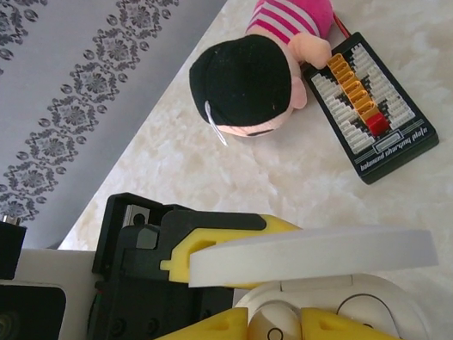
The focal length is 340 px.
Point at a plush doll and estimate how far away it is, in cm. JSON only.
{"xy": [247, 83], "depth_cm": 29.5}
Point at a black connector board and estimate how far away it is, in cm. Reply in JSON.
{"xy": [376, 155], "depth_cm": 27.6}
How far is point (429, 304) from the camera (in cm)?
23.7
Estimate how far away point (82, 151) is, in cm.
54.4
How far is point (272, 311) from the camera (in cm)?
9.0
